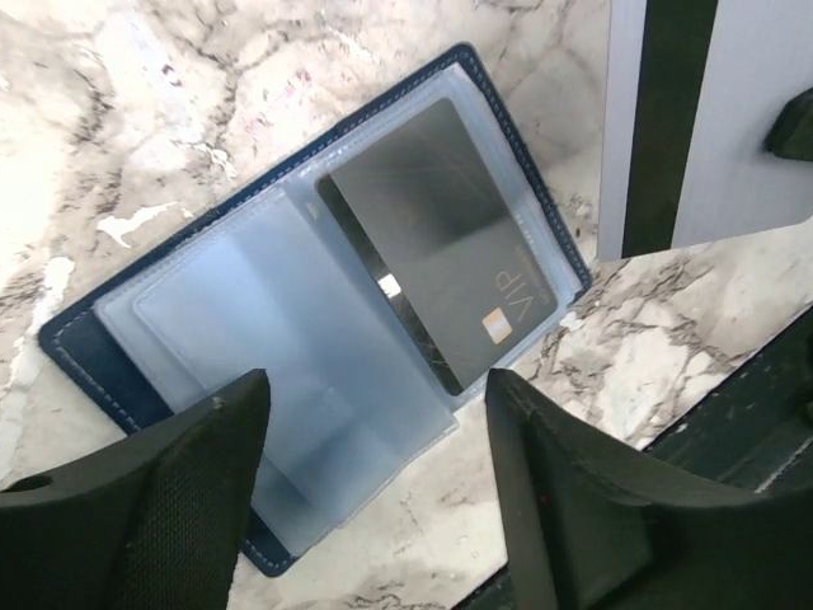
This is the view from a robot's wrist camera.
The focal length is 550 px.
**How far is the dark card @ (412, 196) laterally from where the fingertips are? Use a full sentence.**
To be in line with the dark card @ (412, 196), the fingertips should slide 0.010 m right.

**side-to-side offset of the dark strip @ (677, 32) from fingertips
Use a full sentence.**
Compared with the fingertips, the dark strip @ (677, 32) sits off to the side by 0.059 m right.

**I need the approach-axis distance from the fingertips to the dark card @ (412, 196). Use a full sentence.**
To be level with the dark card @ (412, 196), the gripper must still advance 0.060 m.

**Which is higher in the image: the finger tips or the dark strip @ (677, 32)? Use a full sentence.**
The dark strip @ (677, 32) is higher in the image.

